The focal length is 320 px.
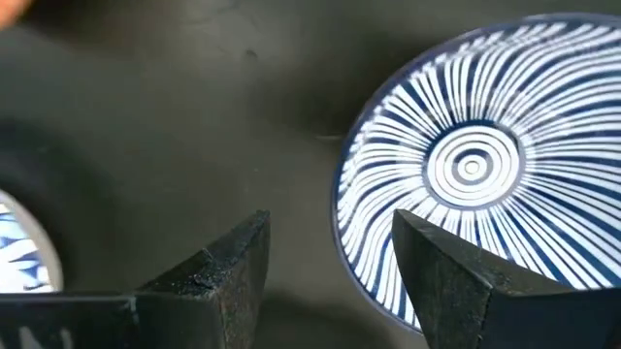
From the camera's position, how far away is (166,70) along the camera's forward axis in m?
0.16

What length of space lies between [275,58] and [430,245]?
0.11 meters

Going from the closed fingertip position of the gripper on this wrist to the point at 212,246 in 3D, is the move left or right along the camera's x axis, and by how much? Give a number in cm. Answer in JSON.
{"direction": "left", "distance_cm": 3.4}

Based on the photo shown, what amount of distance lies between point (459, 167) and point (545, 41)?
0.196 feet

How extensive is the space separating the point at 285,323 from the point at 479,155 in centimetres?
15.5

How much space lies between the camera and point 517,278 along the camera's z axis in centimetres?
6.1

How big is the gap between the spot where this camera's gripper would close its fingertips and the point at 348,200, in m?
0.05

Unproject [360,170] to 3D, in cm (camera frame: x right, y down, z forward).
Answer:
(2.6, -0.3, 15.4)

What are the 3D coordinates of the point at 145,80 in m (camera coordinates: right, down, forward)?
(-0.085, -0.050, 0.163)

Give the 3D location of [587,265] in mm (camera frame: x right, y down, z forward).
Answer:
(129, 41, 144)

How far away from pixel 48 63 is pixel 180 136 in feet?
0.27

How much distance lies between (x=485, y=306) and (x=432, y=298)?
21 millimetres

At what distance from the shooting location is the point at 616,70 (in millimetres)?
121

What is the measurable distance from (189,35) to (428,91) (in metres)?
0.12

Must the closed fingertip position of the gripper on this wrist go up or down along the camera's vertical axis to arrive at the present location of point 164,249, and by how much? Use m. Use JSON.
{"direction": "down", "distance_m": 0.029}

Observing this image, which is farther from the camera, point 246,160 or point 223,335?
point 246,160

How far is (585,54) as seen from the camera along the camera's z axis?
121mm

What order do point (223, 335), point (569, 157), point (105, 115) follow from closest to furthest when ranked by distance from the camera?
point (223, 335) < point (569, 157) < point (105, 115)

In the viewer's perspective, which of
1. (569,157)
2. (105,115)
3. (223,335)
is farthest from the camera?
(105,115)

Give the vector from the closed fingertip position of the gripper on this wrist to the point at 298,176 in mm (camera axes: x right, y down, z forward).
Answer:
(-16, -18, 57)

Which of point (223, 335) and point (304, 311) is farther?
point (304, 311)

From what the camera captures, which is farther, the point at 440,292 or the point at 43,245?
the point at 43,245

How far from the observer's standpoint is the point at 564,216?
144 millimetres

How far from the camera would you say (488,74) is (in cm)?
13.0

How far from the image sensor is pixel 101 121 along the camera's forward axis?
17.7cm

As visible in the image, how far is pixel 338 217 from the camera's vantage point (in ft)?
0.53

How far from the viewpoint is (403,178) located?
15.6 cm
